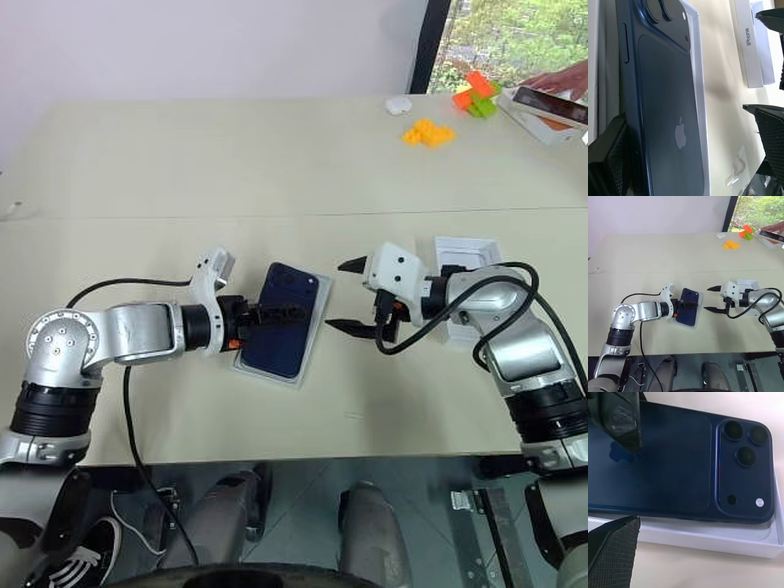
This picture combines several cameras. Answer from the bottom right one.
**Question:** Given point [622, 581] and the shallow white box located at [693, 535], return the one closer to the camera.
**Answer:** Point [622, 581]

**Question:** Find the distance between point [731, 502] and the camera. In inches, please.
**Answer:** 6.1 in

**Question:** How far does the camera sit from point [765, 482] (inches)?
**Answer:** 6.5 in

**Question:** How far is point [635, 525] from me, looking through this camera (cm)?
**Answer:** 9.4 cm

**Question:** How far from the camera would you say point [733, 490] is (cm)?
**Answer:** 15.8 cm

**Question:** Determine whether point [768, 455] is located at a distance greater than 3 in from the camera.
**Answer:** Yes

